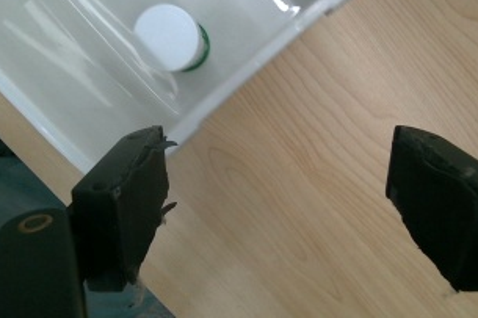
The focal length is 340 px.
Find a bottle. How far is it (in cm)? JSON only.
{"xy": [171, 36], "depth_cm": 20.9}
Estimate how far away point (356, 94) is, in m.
0.265
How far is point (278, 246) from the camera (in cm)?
28.9
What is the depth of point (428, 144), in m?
0.084
